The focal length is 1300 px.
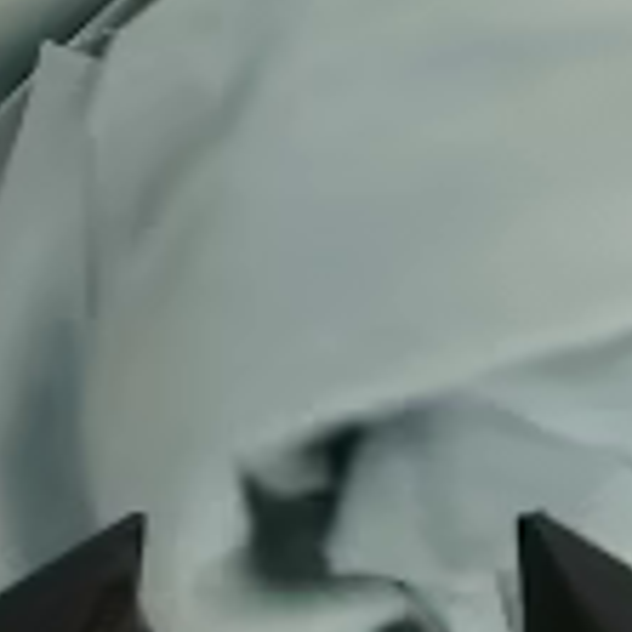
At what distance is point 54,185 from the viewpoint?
10.65 inches

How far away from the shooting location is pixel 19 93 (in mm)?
281

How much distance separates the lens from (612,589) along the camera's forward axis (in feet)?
0.541

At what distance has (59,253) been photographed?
27.1cm

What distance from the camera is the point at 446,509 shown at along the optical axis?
0.273m

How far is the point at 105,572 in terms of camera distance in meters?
0.171

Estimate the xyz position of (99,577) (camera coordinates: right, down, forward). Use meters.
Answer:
(-0.028, 0.034, 0.168)

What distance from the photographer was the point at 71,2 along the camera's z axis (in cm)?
27.9

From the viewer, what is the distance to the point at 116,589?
6.85 inches

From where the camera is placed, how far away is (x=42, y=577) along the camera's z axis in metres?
0.167
